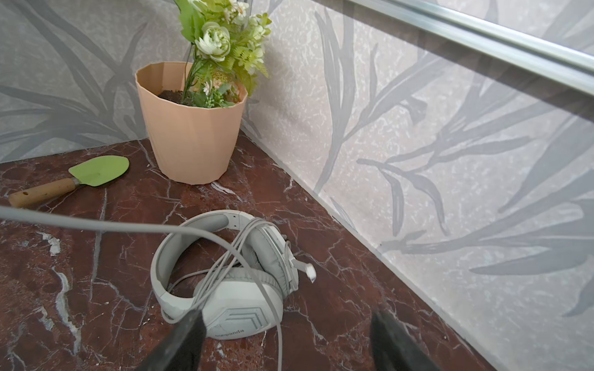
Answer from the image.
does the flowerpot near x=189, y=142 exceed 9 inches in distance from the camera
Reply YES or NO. YES
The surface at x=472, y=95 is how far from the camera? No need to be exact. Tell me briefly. 15 inches.
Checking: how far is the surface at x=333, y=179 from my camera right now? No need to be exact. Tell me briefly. Somewhere near 23 inches.
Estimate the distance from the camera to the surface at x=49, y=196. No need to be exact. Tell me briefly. Approximately 14 inches.
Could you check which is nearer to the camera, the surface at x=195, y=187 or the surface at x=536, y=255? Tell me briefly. The surface at x=536, y=255 is closest.
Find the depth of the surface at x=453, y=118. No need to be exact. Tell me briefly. It's roughly 16 inches from the lens.
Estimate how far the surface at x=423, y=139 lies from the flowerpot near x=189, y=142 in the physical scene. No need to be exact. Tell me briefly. 17 inches
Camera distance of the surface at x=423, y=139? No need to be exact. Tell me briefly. That's 17 inches.
